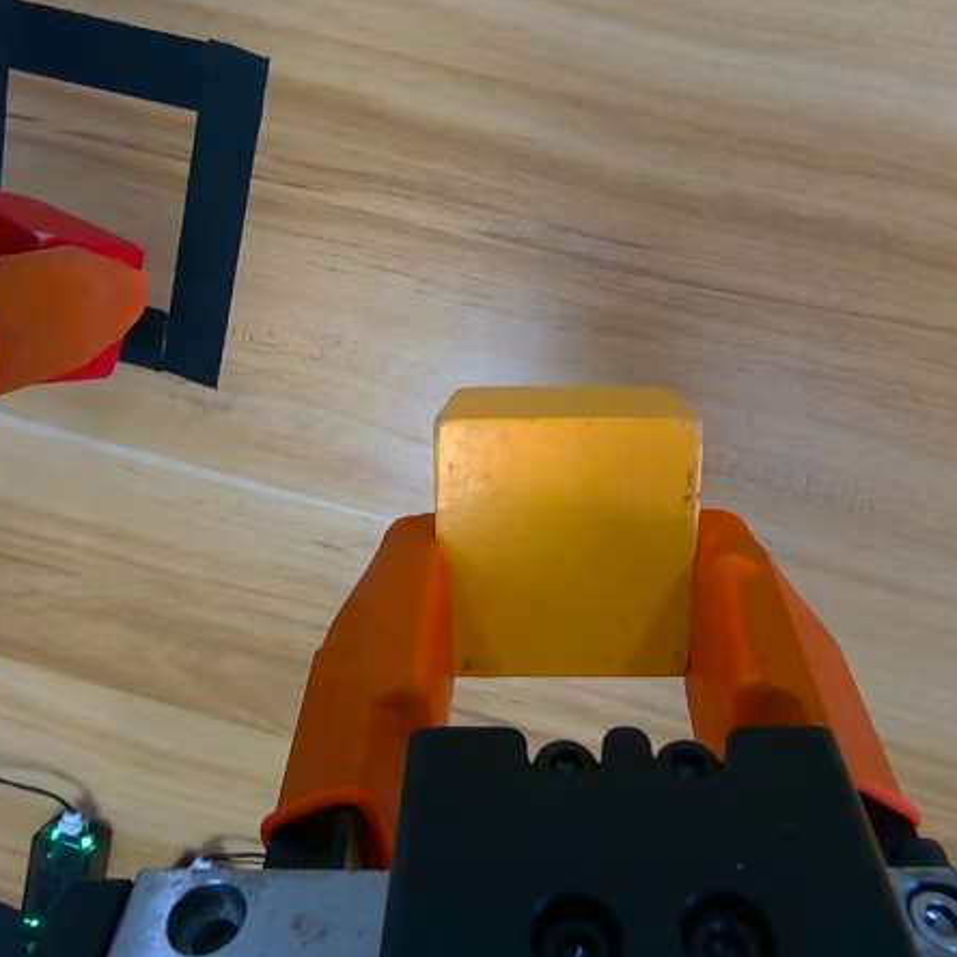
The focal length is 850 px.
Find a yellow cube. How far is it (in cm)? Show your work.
Position in the image: (565, 488)
Edges: (436, 532), (695, 532)
Size in pixels = 695 - 436 = 259 px
Physical size ≈ 4.0 cm
Distance from the camera = focal length · physical size / size in pixels = 850 · 4.0 / 259 = 13.1 cm
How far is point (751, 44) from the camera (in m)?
0.235
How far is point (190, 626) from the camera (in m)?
0.299
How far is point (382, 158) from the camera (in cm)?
25.4
